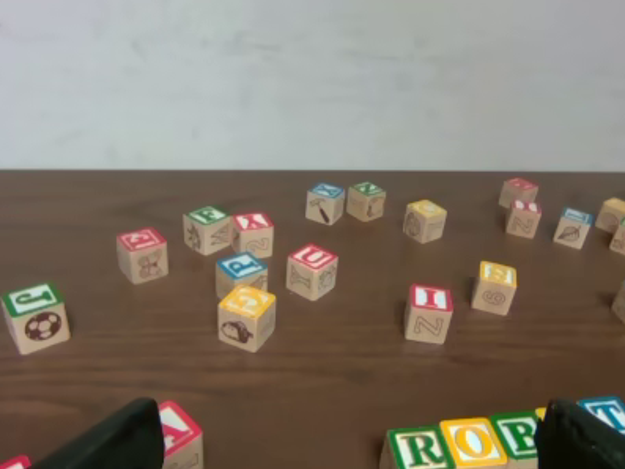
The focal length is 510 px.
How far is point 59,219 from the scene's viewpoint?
19.30 inches

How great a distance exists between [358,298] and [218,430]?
16.3cm

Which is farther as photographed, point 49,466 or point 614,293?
point 614,293

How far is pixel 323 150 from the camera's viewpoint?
2.096ft

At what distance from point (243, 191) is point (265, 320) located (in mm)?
252

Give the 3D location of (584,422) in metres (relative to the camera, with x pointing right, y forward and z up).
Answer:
(0.044, 0.078, -0.030)

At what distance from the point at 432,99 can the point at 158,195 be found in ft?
1.137

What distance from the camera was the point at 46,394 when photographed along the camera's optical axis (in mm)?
310

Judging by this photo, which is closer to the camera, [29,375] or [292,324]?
[29,375]

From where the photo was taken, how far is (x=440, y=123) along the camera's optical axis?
65.3 centimetres

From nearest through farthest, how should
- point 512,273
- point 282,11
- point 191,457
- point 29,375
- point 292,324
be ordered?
point 191,457
point 29,375
point 292,324
point 512,273
point 282,11

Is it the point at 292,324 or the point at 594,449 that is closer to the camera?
the point at 594,449

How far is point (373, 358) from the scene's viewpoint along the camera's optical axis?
1.172ft

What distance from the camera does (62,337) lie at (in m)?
0.347

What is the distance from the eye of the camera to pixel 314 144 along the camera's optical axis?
2.073 ft

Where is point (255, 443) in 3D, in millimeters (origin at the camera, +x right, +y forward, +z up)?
(-32, 290, -118)

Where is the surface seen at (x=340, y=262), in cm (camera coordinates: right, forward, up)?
(2.6, 46.2, -2.5)

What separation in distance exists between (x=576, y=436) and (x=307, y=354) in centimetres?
28.7

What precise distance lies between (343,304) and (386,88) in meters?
0.317

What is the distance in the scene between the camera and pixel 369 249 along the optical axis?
486mm

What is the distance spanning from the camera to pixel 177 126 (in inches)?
23.21

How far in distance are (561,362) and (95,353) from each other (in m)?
0.328

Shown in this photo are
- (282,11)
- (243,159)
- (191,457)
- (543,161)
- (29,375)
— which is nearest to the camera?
(191,457)
